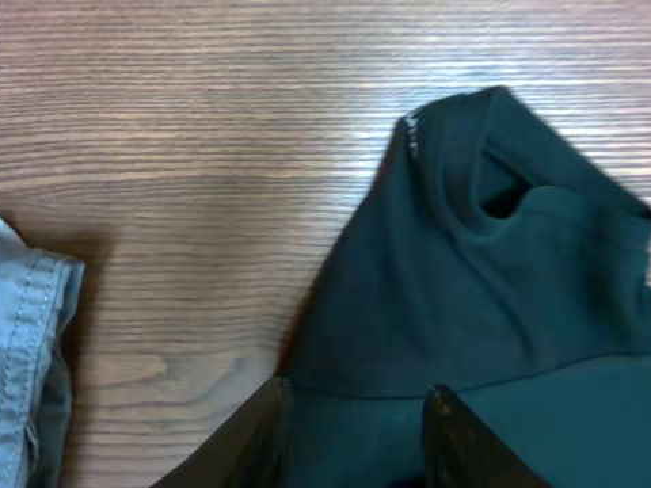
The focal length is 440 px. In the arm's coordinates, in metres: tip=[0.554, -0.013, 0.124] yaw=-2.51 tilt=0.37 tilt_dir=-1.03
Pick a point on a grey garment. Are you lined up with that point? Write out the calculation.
Grey garment: pixel (2, 286)
Where the gripper would land: (351, 292)
Gap right in the image ≈ -0.126 m
Gap up in the image ≈ 0.011 m
Image right, in the arm's axes = (cos(yaw), sin(yaw)) = (cos(-2.51), sin(-2.51)) = (-0.807, -0.590)
Image up, in the arm's axes = (-sin(yaw), cos(yaw)) = (0.590, -0.807)
Move = gap right * image right + gap up * image up = -0.126 * (-0.807, -0.590) + 0.011 * (0.590, -0.807) = (0.108, 0.065) m
New position = tip + move = (0.554, -0.013) + (0.108, 0.065) = (0.662, 0.052) m
Length of the move = sqrt(0.108^2 + 0.065^2) = 0.126 m
Lined up (within 0.02 m)? 0.126 >= 0.02, so no
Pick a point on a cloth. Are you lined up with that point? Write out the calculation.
Cloth: pixel (484, 297)
Where the gripper would land: (351, 292)
Gap right in the image ≈ 0.064 m
Gap up in the image ≈ -0.002 m
Image right, in the arm's axes = (cos(yaw), sin(yaw)) = (cos(-2.51), sin(-2.51)) = (-0.807, -0.590)
Image up, in the arm's axes = (-sin(yaw), cos(yaw)) = (0.590, -0.807)
Move = gap right * image right + gap up * image up = 0.064 * (-0.807, -0.590) + (-0.002) * (0.590, -0.807) = (-0.053, -0.036) m
New position = tip + move = (0.554, -0.013) + (-0.053, -0.036) = (0.501, -0.049) m
Length of the move = sqrt((-0.053)^2 + (-0.036)^2) = 0.064 m
Lined up (within 0.02 m)? 0.064 >= 0.02, so no
